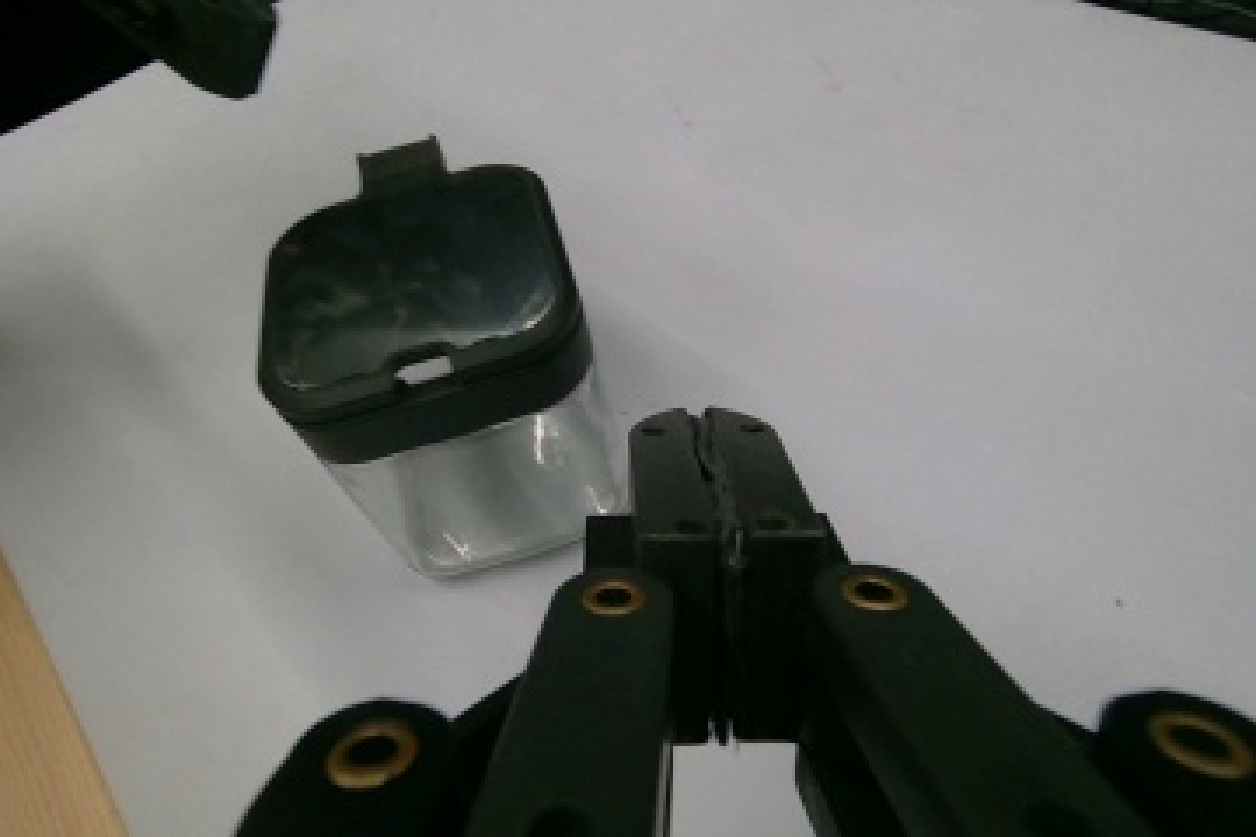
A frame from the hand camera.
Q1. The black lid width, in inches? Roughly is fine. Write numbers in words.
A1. Three inches

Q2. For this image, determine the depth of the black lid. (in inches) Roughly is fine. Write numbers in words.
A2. Seven inches

